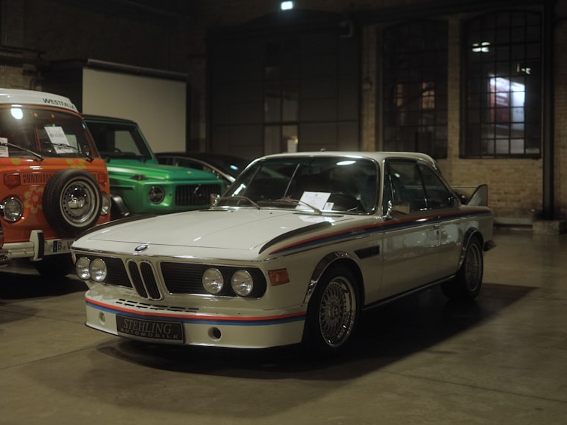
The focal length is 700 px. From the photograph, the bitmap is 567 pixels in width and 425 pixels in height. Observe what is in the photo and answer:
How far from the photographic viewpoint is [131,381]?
4.42m

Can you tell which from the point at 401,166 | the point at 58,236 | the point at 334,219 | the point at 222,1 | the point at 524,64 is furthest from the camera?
the point at 222,1

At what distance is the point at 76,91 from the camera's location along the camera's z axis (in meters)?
16.7

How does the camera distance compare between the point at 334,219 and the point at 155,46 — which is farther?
the point at 155,46

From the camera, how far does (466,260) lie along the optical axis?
22.4ft

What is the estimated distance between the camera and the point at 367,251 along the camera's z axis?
507cm

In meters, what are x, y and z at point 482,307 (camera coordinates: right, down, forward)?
(1.91, 0.91, 6.71)

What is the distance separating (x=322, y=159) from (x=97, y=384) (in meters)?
2.57

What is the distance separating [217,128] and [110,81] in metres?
4.27

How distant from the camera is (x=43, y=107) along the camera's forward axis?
8.02 metres

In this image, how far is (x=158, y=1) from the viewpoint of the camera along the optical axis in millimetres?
19682

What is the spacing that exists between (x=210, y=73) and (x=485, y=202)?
47.9 feet

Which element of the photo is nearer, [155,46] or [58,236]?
[58,236]

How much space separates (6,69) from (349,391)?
48.0 ft

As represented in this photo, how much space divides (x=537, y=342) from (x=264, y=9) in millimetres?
15988

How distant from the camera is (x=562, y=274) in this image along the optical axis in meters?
8.91

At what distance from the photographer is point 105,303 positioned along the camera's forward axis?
15.8 ft

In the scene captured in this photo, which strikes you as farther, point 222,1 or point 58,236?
point 222,1

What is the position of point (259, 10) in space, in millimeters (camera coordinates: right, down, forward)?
(-679, -5726, 19773)

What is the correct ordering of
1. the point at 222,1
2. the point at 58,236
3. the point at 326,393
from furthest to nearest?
the point at 222,1 → the point at 58,236 → the point at 326,393

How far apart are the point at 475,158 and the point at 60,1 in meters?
10.9

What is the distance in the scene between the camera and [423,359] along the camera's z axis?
4.87 meters

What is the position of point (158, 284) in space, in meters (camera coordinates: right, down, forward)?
(-0.80, 0.46, 4.56)
